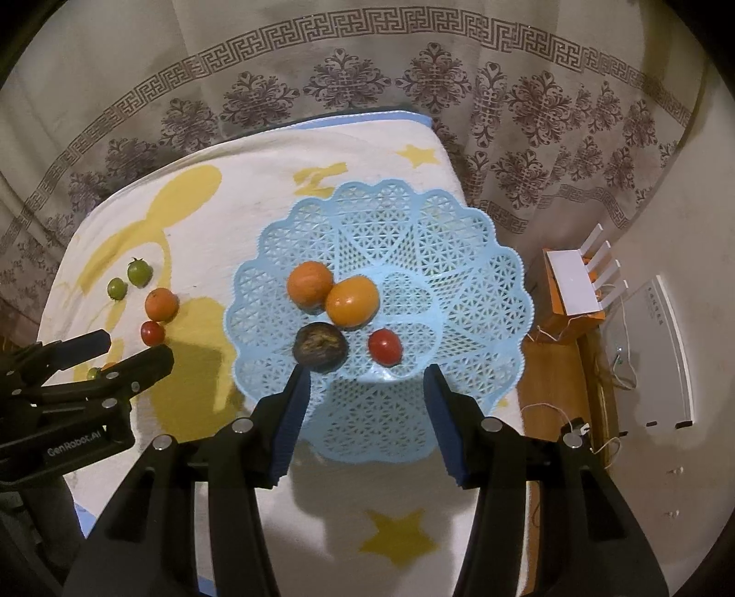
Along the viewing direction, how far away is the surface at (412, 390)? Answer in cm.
20 cm

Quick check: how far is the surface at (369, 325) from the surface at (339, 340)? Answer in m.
0.03 m

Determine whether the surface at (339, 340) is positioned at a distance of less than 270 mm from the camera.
Yep

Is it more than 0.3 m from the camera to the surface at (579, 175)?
Yep

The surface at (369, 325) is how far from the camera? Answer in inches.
9 in

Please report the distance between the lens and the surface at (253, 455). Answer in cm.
7 cm

